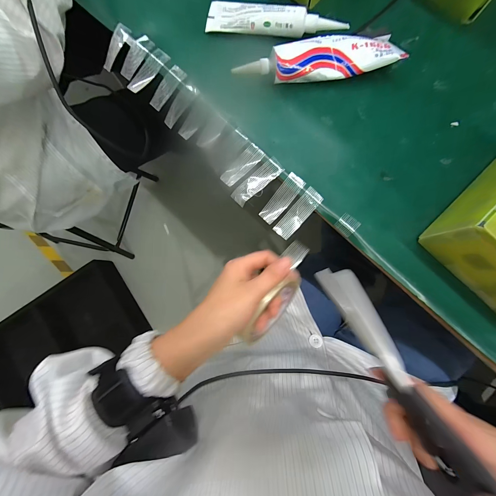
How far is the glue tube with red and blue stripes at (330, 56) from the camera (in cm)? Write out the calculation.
Opposite edges: (231, 72), (406, 53)
Real size ≈ 18.7 cm
Size in pixels = √((406 − 231)² + (72 − 53)²) = 176 px
Focal length ≈ 240 px
Depth = focal length × real size / size in pixels = 240 × 18.7 / 176 = 25.5 cm
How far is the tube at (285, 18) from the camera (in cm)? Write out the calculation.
Opposite edges: (207, 16), (349, 25)
Real size ≈ 15.9 cm
Size in pixels = √((349 − 207)² + (25 − 16)²) = 142 px
Depth = focal length × real size / size in pixels = 240 × 15.9 / 142 = 26.9 cm
